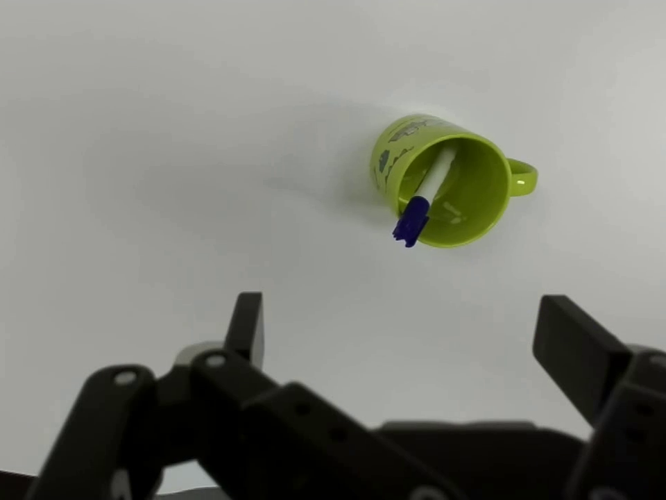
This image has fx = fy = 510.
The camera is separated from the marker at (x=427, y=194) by 37.1cm.
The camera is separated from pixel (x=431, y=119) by 39.6cm.
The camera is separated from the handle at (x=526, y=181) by 38.5cm.
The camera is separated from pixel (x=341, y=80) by 41.1cm.
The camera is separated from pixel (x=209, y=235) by 44.9cm.
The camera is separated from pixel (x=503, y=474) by 8.6cm.
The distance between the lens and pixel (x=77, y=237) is 43.4cm.
